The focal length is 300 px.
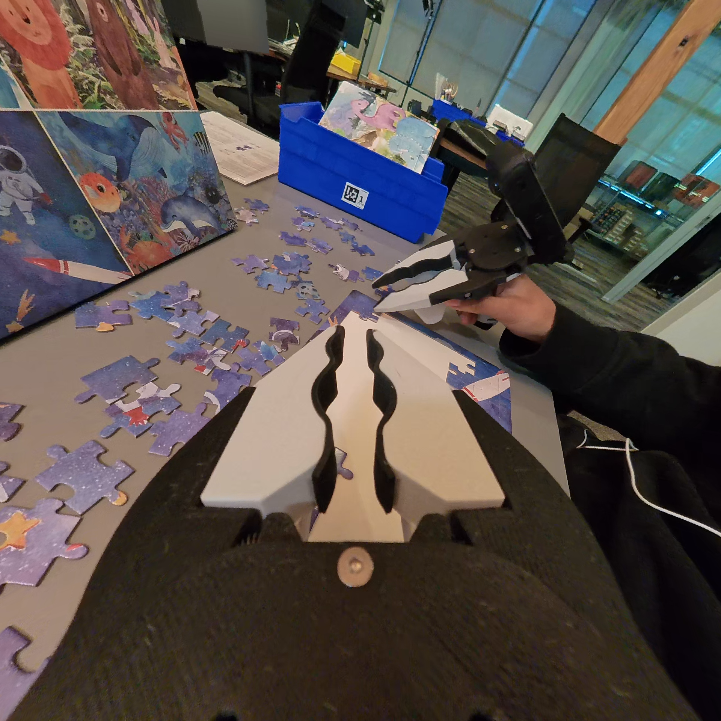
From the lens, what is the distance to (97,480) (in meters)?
0.159

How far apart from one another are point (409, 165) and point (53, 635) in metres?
0.721

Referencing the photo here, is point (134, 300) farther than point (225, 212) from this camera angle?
No

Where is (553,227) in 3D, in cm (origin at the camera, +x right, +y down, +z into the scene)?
(17.2, -11.8, 26.9)

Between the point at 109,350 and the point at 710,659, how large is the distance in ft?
1.395

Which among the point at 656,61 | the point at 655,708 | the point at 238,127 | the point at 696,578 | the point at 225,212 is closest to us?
the point at 655,708

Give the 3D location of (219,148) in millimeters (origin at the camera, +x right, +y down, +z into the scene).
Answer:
(-246, -369, 527)

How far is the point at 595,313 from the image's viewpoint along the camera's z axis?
2.990 metres

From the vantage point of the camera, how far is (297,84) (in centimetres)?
178.4

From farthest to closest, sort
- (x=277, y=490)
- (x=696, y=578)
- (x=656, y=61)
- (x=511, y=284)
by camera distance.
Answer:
(x=656, y=61) > (x=511, y=284) > (x=696, y=578) > (x=277, y=490)

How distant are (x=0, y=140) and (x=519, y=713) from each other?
1.061 ft

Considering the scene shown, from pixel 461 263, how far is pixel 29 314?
0.367 meters

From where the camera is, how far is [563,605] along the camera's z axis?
0.046 meters

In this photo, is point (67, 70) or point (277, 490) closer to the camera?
point (277, 490)

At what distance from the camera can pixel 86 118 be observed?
21.9 centimetres

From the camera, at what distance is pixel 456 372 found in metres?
0.333

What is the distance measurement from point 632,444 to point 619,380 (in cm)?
8.4

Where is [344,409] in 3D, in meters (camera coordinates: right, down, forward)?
(-0.013, 0.040, 0.246)

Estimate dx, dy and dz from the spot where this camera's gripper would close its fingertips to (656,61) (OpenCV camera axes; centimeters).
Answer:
(176.3, -176.6, 165.1)

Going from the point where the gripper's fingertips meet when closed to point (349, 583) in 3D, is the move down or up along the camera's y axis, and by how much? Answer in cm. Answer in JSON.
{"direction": "down", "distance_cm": 5.1}

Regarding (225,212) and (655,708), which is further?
(225,212)

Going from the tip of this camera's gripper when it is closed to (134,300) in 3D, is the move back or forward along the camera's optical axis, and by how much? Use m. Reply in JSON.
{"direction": "forward", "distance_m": 0.093}

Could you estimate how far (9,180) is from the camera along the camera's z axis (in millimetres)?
184

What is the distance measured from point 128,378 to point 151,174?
18.8 cm

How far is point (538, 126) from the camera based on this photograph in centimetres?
496.0

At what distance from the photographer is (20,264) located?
19.1cm

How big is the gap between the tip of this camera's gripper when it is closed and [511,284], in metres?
0.241
